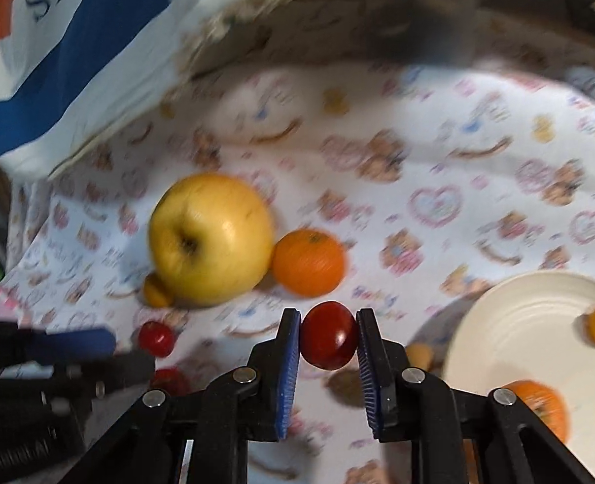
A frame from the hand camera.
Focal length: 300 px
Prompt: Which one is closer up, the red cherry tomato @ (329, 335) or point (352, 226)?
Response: red cherry tomato @ (329, 335)

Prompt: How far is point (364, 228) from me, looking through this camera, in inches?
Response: 8.5

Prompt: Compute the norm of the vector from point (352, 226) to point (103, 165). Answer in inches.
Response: 9.9

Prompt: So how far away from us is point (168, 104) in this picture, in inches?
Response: 7.9

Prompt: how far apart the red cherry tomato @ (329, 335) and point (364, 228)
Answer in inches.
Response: 4.8

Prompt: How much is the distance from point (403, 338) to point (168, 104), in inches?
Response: 9.3

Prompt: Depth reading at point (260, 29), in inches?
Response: 9.7

